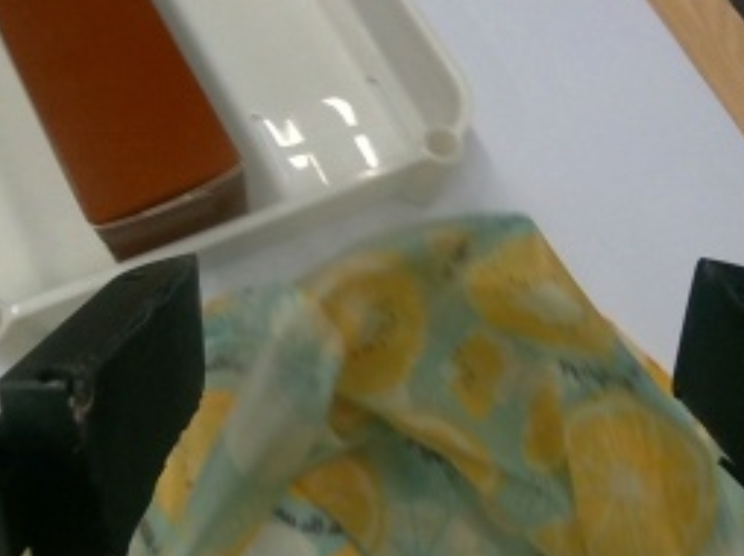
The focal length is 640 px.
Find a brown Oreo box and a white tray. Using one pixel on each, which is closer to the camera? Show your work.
Brown Oreo box: at (142, 144), depth ≈ 19.0 cm
White tray: at (323, 68), depth ≈ 28.1 cm
Comparison: 19.0 < 28.1
Answer: brown Oreo box
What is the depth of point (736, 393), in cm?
8.2
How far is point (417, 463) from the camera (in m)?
0.22
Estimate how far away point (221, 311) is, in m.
0.17
